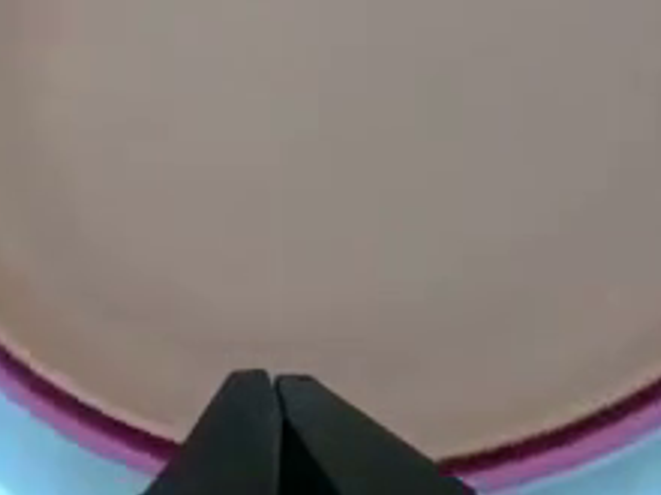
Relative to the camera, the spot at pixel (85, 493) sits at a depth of 17.4 cm.
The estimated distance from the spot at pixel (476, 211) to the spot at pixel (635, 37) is 4.4 cm.
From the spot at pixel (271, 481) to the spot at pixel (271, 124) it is 13.2 cm.
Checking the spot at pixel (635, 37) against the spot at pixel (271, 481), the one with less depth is the spot at pixel (271, 481).
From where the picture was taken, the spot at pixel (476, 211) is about 18.8 cm away.
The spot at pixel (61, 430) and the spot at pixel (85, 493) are 1.2 cm apart.
